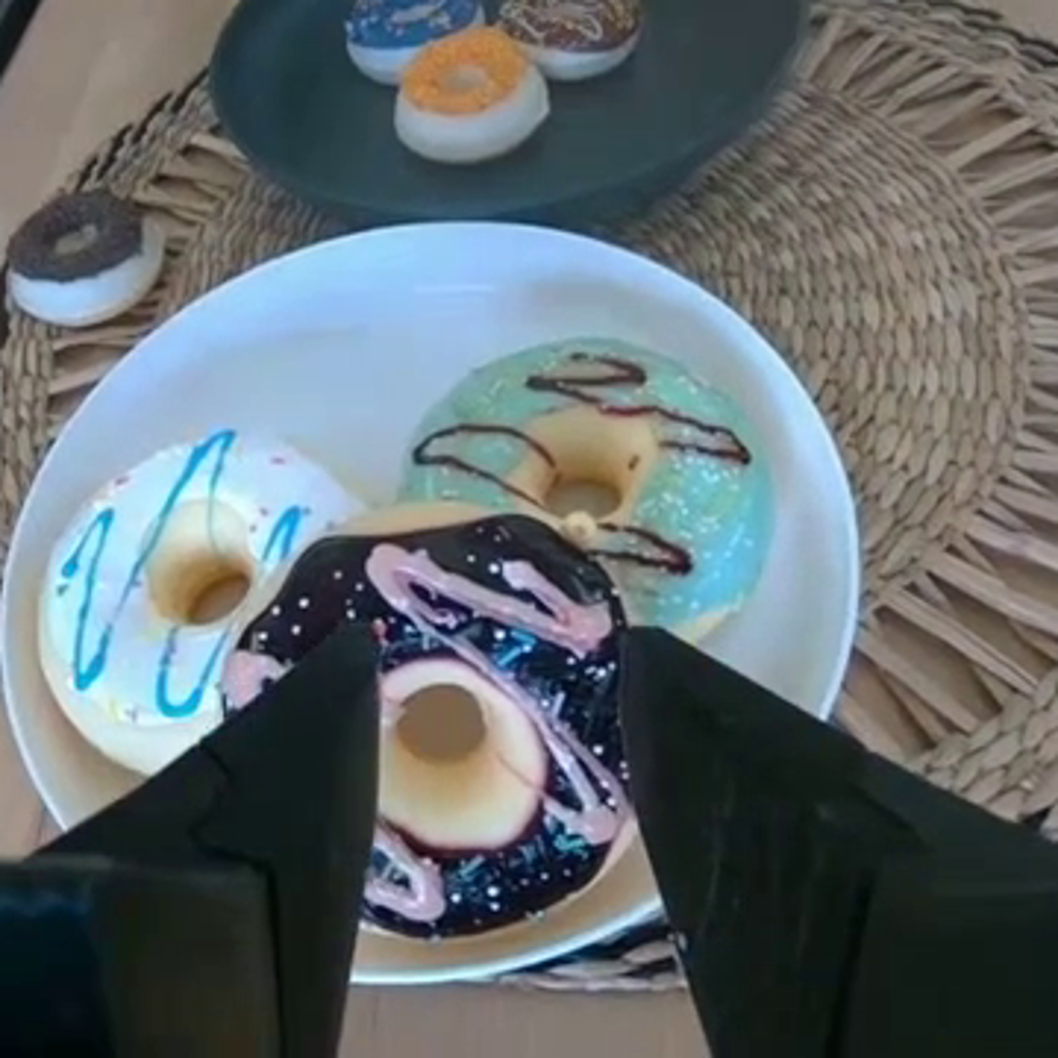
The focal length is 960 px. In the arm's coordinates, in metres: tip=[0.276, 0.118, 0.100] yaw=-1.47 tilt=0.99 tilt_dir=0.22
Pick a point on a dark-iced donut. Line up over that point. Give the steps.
Dark-iced donut: at (451, 736)
Spot straight below the gripper: (542, 860)
Error right in the picture ≈ -0.014 m
Error up in the picture ≈ 0.021 m
Picture right, in the arm's axes = (cos(yaw), sin(yaw)) = (cos(-1.47), sin(-1.47)) = (0.101, -0.995)
Picture up, in the arm's axes = (-sin(yaw), cos(yaw)) = (0.995, 0.101)
Move = error right × picture right + error up × picture up = -0.014 × (0.101, -0.995) + 0.021 × (0.995, 0.101) = (0.019, 0.016) m
Goal = tip + move = (0.276, 0.118) + (0.019, 0.016) = (0.295, 0.134) m
Length of the move = √(0.019² + 0.016²) = 0.025 m
Lined up already (within 0.02 m)? 0.025 ≥ 0.02, so no
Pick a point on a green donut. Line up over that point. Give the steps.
Green donut: at (592, 486)
Spot straight below the gripper: (542, 860)
Error right in the picture ≈ 0.017 m
Error up in the picture ≈ 0.088 m
Picture right, in the arm's axes = (cos(yaw), sin(yaw)) = (cos(-1.47), sin(-1.47)) = (0.101, -0.995)
Picture up, in the arm's axes = (-sin(yaw), cos(yaw)) = (0.995, 0.101)
Move = error right × picture right + error up × picture up = 0.017 × (0.101, -0.995) + 0.088 × (0.995, 0.101) = (0.089, -0.008) m
Goal = tip + move = (0.276, 0.118) + (0.089, -0.008) = (0.365, 0.110) m
Length of the move = √(0.089² + (-0.008)²) = 0.089 m
Lined up already (within 0.02 m)? 0.089 ≥ 0.02, so no
